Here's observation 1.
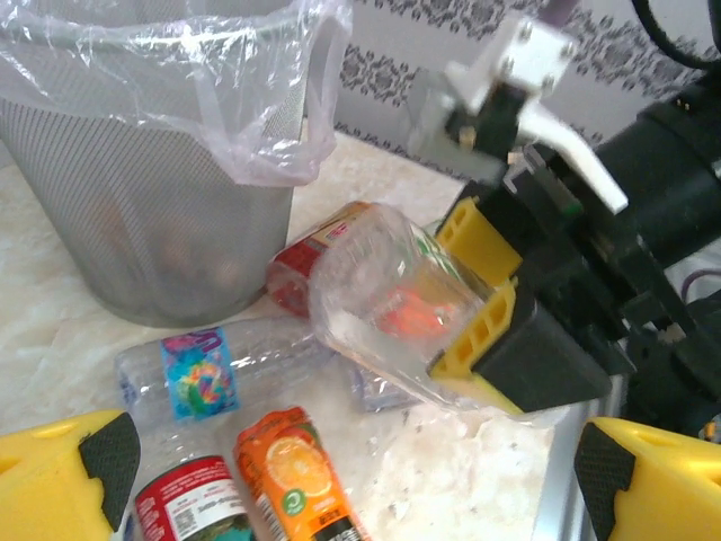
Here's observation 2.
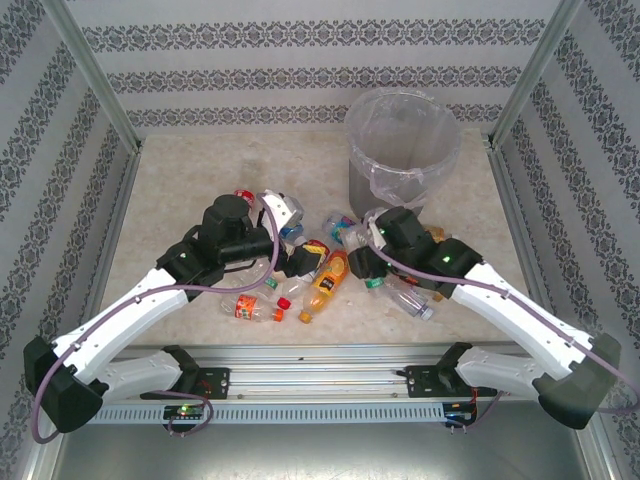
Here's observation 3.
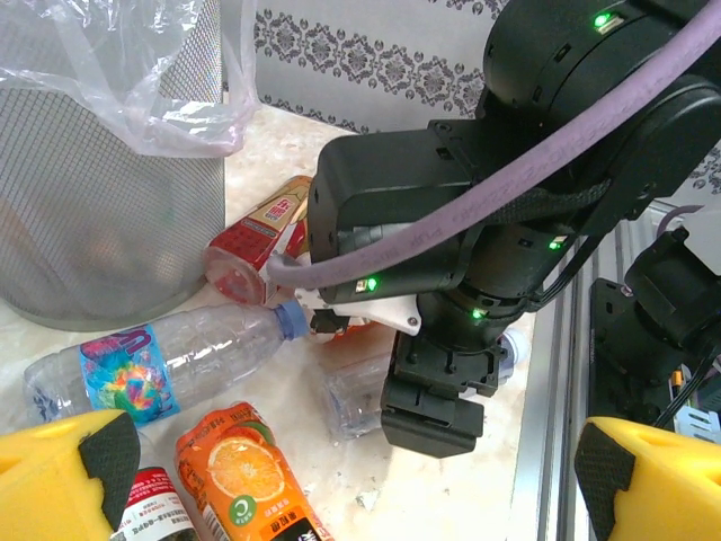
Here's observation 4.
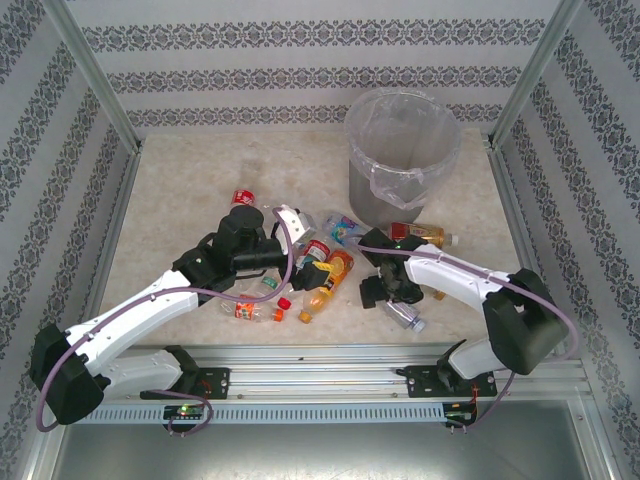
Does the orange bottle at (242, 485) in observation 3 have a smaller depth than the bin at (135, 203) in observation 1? Yes.
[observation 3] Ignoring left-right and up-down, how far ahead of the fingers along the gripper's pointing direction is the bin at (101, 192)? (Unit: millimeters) Around 206 millimetres.
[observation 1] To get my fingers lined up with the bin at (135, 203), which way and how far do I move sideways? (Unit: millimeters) 155 millimetres to the left.
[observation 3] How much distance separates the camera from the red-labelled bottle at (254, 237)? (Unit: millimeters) Around 389 millimetres.
